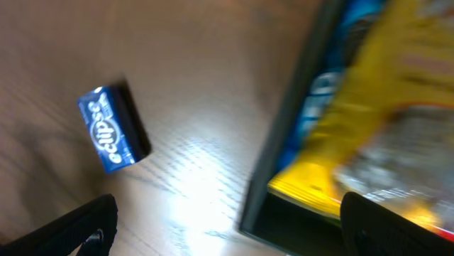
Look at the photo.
Prompt: Can you estimate how long the blue Eclipse gum box is?
Response: 0.075 meters

Prompt: If I'm looking through this camera, how far away is the blue Eclipse gum box?
Response: 0.211 meters

